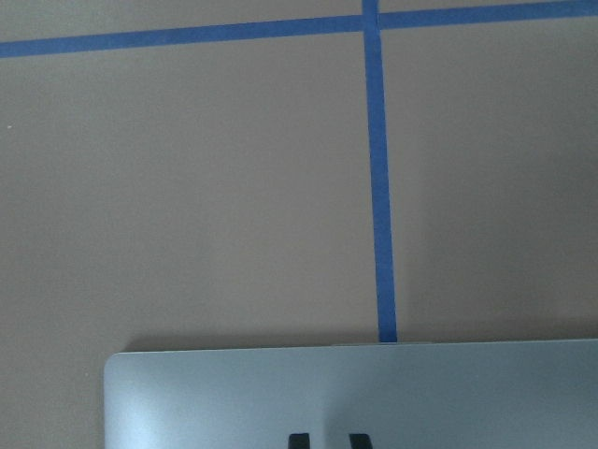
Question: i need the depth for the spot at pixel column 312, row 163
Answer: Somewhere near 25.0 centimetres.

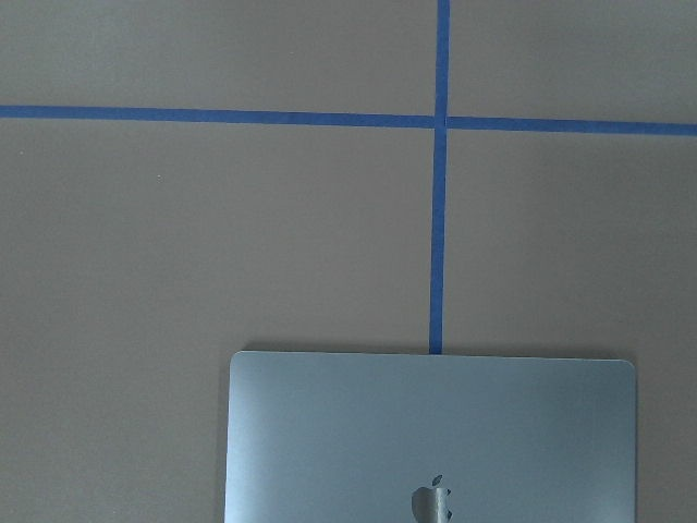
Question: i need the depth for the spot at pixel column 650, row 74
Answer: Somewhere near 39.9 centimetres.

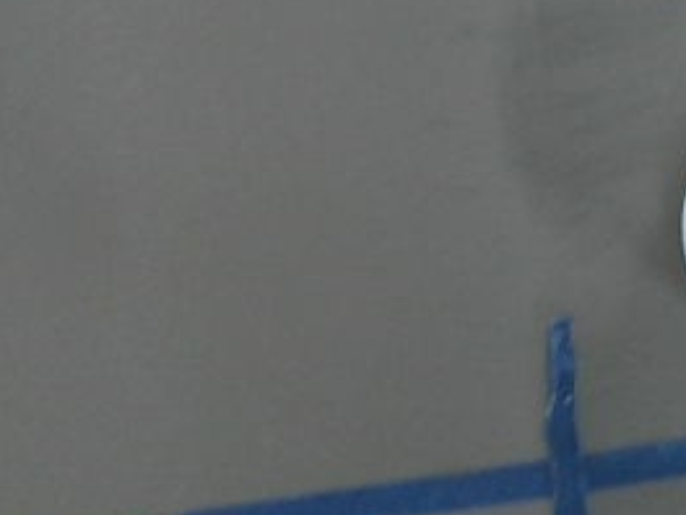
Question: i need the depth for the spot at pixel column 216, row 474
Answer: Somewhere near 31.8 centimetres.

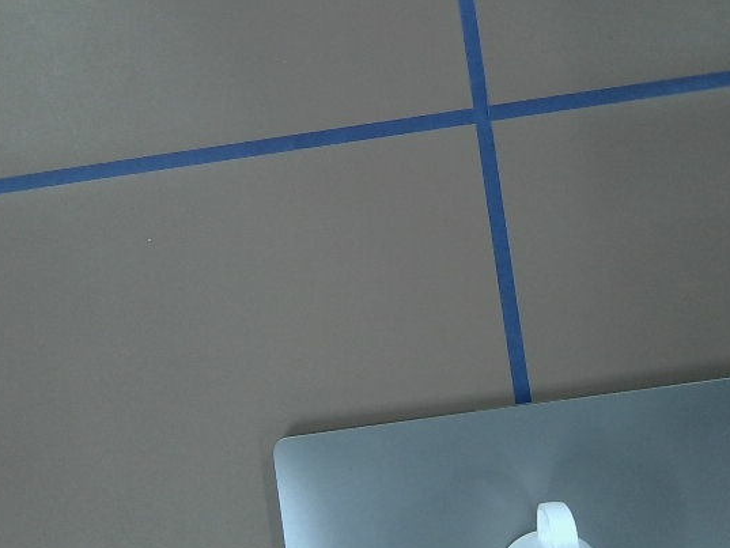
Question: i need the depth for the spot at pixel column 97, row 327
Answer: Somewhere near 40.9 centimetres.

